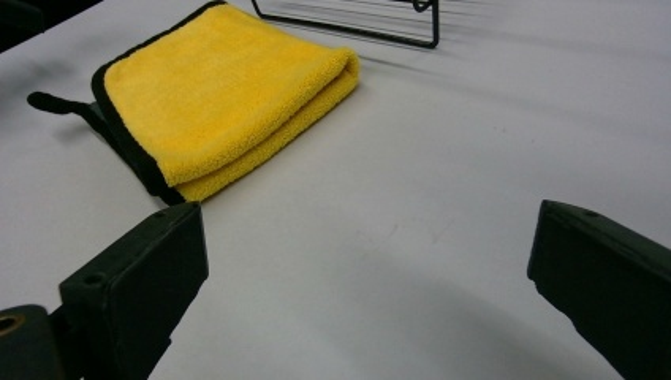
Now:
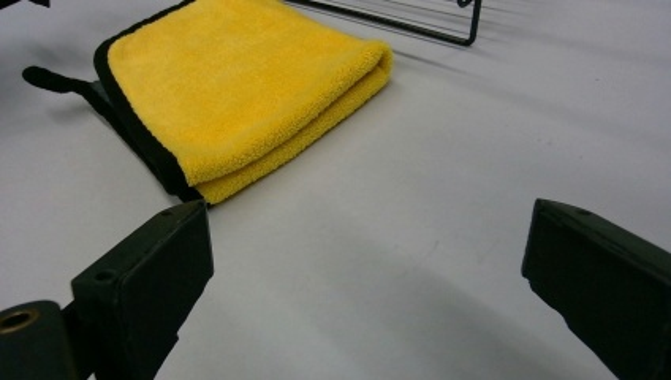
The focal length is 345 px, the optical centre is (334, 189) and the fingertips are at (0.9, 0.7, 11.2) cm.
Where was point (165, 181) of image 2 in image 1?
[147, 183]
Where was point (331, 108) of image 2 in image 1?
[302, 111]
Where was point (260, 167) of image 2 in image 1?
[236, 168]
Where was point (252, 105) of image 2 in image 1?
[230, 113]
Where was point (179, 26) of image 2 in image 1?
[169, 48]
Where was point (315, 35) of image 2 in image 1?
[291, 47]
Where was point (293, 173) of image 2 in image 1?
[268, 173]
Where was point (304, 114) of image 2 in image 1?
[275, 118]
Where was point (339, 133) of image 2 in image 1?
[311, 134]
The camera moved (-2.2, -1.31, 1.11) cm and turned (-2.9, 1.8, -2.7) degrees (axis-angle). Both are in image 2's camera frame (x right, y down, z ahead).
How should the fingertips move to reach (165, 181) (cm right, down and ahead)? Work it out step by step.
In image 1: (147, 183)
Lens distortion: small
With the camera's turn undone = (147, 183) rotated by (2.9, -1.8, 2.7) degrees = (133, 156)
Parallax in x = 133 - 165 = -32 px
Pixels from centre = 133 - 334 = -201 px
Depth = (focal length × move right - pixels from centre × move ahead) / parallax = (345 × (-2.2) - (-201) × 1.11) / (-32) = (-759 - (-223.11)) / (-32) = -535.89 / (-32) = 16.7 cm
Right of the camera = (x - centre x) × depth / focal length = (165 - 334) × 16.7 / 345 = -8.2 cm
Down from the camera = (y - centre y) × depth / focal length = (181 - 189) × 16.7 / 345 = -0.4 cm
Offset = (right, down, depth) - fingertips = (-8.2, -0.4, 16.7) - (0.9, 0.7, 11.2) = (-9.1, -1.1, 5.5) cm
If I closed now, would that point be between the fingertips? no
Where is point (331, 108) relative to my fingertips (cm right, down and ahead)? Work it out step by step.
In image 1: (302, 111)
Lens distortion: small
With the camera's turn undone = (302, 111) rotated by (2.9, -1.8, 2.7) degrees = (295, 90)
Parallax in x = 295 - 331 = -36 px
Pixels from centre = 295 - 334 = -39 px
Depth = (focal length × move right - pixels from centre × move ahead) / parallax = (345 × (-2.2) - (-39) × 1.11) / (-36) = (-759 - (-43.29)) / (-36) = -715.71 / (-36) = 19.9 cm
Right of the camera = (x - centre x) × depth / focal length = (331 - 334) × 19.9 / 345 = -0.2 cm
Down from the camera = (y - centre y) × depth / focal length = (108 - 189) × 19.9 / 345 = -4.7 cm
Offset = (right, down, depth) - fingertips = (-0.2, -4.7, 19.9) - (0.9, 0.7, 11.2) = (-1.1, -5.4, 8.7) cm
If I closed now, would that point be between the fingertips? no
